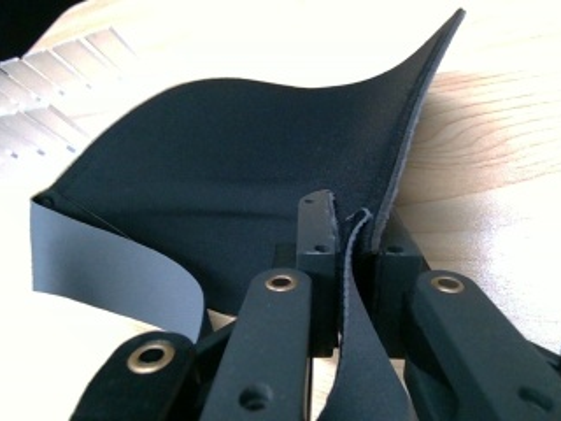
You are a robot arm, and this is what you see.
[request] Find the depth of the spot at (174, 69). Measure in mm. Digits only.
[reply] 323
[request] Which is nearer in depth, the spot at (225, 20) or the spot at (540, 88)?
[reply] spot at (540, 88)
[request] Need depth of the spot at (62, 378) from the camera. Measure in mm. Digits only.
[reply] 194
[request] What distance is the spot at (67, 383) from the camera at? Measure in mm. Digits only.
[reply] 190
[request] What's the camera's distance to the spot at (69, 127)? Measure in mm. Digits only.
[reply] 223
